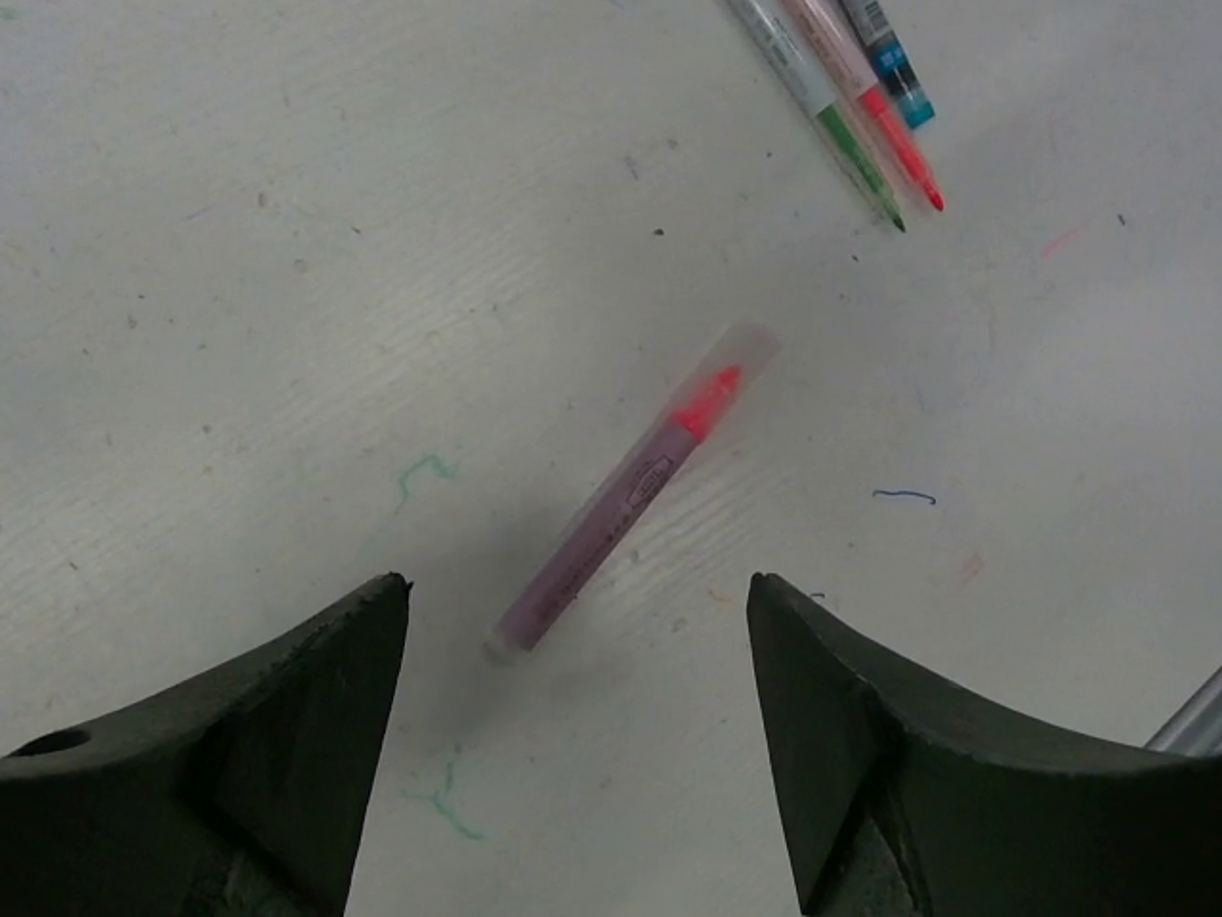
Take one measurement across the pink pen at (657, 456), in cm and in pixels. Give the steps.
Real size ≈ 12.4 cm
Opposite edges: (495, 655), (762, 328)
Size in pixels = √((762 - 495)² + (655 - 328)²) = 422 px
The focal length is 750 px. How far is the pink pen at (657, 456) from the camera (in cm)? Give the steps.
Distance from the camera = focal length · real size / size in pixels = 750 · 12.4 / 422 = 22.0 cm
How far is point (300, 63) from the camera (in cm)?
19.2
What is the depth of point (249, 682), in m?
0.091
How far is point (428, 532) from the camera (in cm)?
20.0
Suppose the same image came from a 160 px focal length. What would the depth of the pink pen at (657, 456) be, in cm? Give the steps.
Distance from the camera = focal length · real size / size in pixels = 160 · 12.4 / 422 = 4.7 cm
